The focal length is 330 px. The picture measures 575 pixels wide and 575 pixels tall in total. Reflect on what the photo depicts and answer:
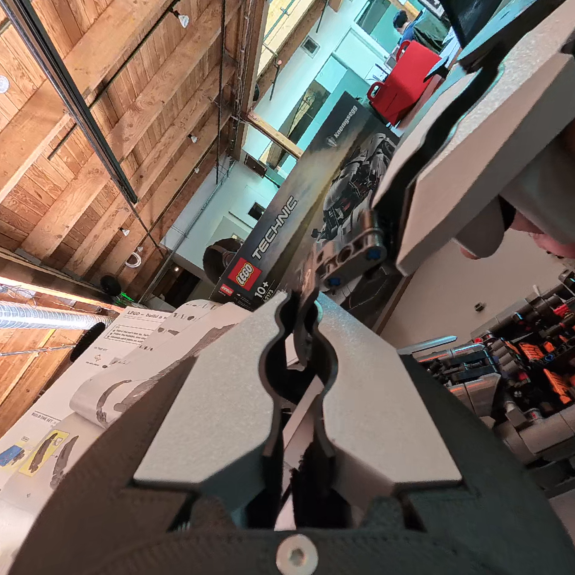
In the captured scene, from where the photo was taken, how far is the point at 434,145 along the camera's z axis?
12.8 cm

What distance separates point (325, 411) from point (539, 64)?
10.5 cm

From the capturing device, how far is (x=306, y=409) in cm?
60.8

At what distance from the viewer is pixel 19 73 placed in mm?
3054

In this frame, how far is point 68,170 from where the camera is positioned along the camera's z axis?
13.872 feet

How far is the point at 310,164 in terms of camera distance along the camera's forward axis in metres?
0.58

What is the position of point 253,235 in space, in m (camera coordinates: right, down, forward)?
(-0.052, -0.077, 0.550)

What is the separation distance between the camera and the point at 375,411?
0.07 m

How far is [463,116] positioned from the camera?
10.8cm

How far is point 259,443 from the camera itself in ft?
0.22

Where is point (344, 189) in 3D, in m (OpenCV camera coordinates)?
(0.100, -0.159, 0.585)

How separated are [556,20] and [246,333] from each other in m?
0.13

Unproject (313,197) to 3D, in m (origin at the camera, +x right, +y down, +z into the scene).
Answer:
(0.045, -0.142, 0.573)

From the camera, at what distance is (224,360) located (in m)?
0.09
